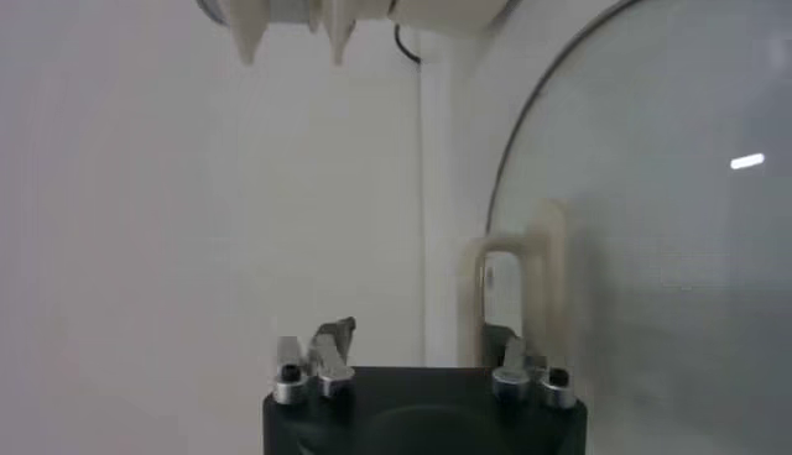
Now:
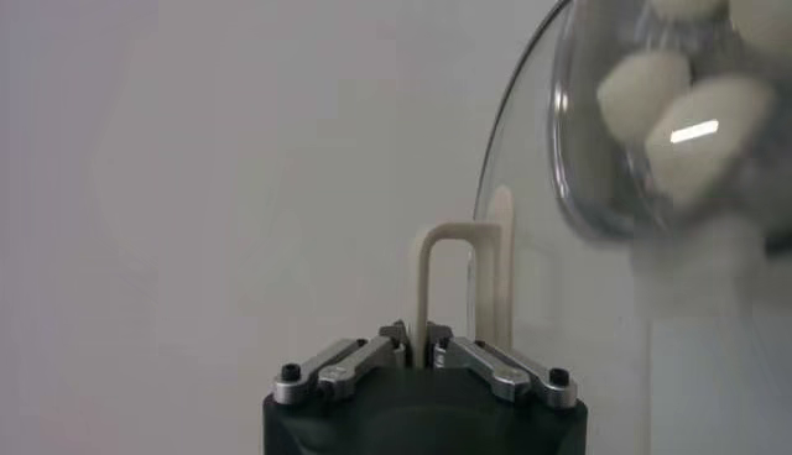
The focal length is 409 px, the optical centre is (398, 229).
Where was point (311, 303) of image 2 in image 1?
[49, 185]
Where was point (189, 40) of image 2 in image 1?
out of view
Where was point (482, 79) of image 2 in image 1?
out of view
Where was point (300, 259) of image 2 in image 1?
[33, 141]
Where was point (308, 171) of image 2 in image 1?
[39, 50]
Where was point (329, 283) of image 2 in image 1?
[70, 164]
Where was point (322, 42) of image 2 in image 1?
out of view
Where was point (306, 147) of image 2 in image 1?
[34, 26]
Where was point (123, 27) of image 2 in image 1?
out of view
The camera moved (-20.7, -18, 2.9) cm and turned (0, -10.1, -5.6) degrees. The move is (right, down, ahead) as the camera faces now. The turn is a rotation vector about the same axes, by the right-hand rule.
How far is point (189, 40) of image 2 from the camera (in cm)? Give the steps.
Same point in image 1: out of view, so can't triangulate
Estimated depth ≈ 56.1 cm
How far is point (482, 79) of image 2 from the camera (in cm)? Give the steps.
Same point in image 1: out of view, so can't triangulate
Estimated depth ≈ 54.6 cm
